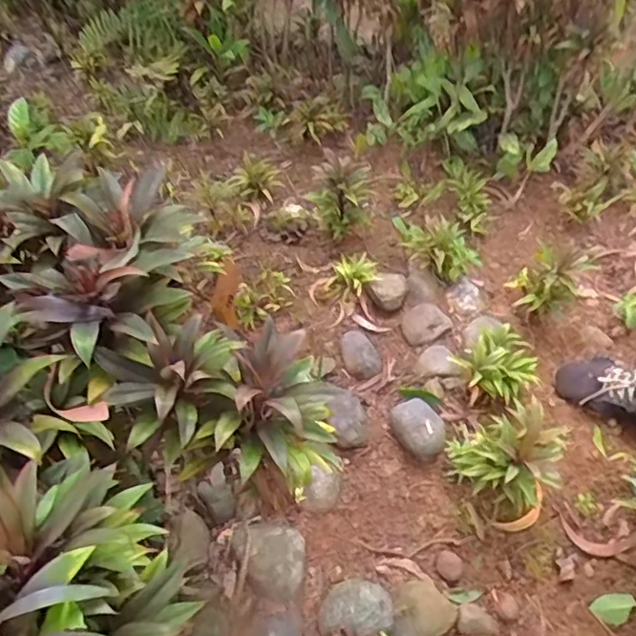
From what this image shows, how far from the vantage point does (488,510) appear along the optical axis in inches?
35.89

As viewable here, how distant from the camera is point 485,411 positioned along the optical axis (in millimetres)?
1021

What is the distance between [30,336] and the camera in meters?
0.520

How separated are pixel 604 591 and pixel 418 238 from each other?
0.708 metres

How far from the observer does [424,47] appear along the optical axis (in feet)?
5.733

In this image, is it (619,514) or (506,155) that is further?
(506,155)

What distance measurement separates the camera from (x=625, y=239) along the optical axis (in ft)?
4.576

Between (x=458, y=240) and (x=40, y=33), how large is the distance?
3.541 ft

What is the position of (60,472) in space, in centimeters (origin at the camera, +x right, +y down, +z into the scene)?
(-21.1, 12.7, 48.2)

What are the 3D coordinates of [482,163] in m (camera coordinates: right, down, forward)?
(0.445, -0.417, 1.586)

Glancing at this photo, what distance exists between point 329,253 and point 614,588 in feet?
2.764

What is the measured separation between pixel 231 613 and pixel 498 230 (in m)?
1.020

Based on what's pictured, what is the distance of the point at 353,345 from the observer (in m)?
1.150

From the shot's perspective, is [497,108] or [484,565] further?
[497,108]

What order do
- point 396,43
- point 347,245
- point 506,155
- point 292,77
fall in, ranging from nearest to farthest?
point 347,245, point 506,155, point 396,43, point 292,77

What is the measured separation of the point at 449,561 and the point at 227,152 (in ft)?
3.994

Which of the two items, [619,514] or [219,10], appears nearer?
[619,514]

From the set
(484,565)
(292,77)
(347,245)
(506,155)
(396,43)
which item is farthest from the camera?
(292,77)

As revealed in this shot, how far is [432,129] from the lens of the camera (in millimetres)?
1591

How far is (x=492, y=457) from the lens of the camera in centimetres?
84.9

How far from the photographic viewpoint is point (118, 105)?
61.00 inches

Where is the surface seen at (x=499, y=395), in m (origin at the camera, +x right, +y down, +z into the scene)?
(0.306, 0.131, 0.987)

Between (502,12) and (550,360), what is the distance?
80.5 centimetres
